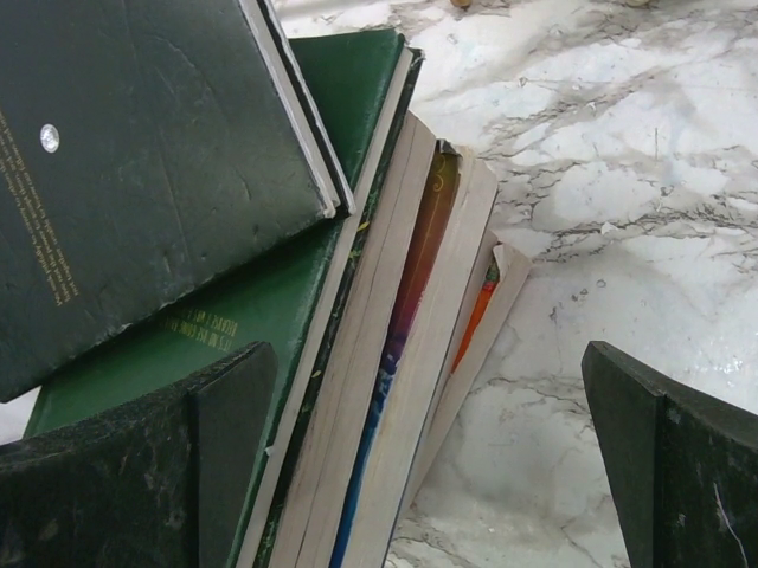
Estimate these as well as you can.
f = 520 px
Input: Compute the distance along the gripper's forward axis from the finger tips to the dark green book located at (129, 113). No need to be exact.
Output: 3 in
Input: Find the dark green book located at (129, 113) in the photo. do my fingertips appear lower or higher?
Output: Lower
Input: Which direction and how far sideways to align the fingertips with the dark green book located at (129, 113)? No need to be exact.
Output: Left by 4 in
